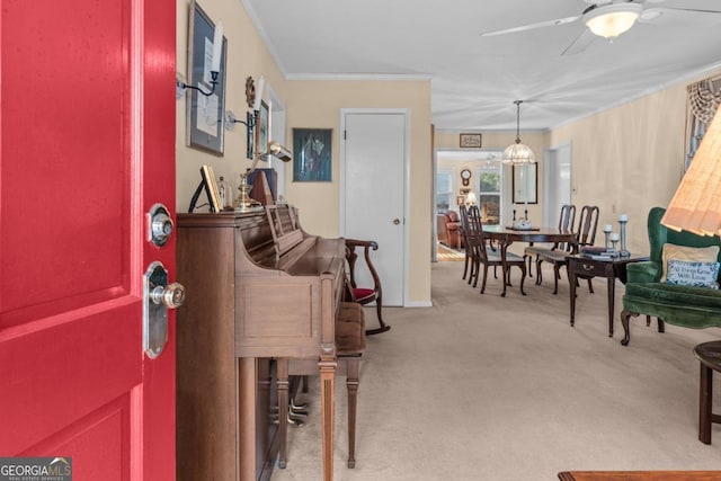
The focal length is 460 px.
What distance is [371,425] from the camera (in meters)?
2.27

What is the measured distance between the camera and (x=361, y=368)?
3062 mm

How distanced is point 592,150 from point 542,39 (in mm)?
3669

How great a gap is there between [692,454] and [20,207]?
8.35 ft

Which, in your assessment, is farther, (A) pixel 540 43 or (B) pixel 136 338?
(A) pixel 540 43

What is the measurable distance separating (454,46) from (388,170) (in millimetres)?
1417

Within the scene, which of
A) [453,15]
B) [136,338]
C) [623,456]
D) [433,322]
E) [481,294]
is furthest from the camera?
[481,294]

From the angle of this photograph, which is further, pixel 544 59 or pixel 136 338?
pixel 544 59

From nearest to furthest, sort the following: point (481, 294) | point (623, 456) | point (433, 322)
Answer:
point (623, 456), point (433, 322), point (481, 294)

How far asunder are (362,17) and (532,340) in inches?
111

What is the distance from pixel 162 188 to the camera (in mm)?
838

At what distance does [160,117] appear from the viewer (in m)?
0.83

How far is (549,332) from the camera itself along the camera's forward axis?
3.94 m

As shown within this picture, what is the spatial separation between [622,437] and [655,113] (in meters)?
4.78

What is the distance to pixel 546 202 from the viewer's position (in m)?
8.50

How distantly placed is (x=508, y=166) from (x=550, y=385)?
6.69 metres

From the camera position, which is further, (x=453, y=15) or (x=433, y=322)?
(x=433, y=322)

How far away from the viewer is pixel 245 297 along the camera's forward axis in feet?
4.75

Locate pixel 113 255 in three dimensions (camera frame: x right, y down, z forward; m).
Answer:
(-0.38, 0.02, 0.72)

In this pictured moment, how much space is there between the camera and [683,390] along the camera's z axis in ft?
8.82

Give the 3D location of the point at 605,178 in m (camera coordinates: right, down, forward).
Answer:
(3.50, -0.89, 6.63)

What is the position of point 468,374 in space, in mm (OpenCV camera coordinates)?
(686, 855, 2955)

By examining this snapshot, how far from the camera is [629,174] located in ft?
19.9
